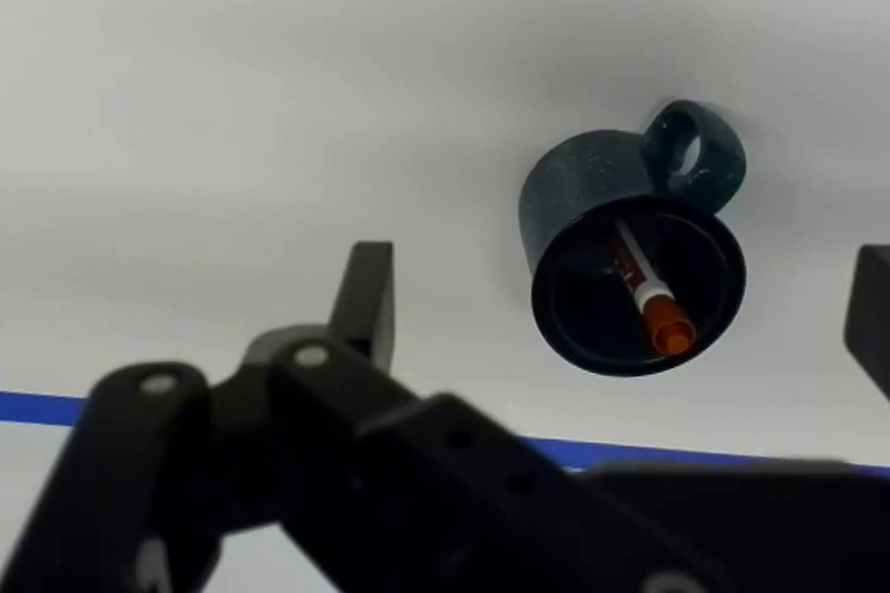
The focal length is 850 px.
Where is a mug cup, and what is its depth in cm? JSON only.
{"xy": [585, 221], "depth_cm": 38.8}
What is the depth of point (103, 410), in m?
0.10
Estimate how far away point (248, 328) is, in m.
0.51
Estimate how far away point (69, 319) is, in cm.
50.2
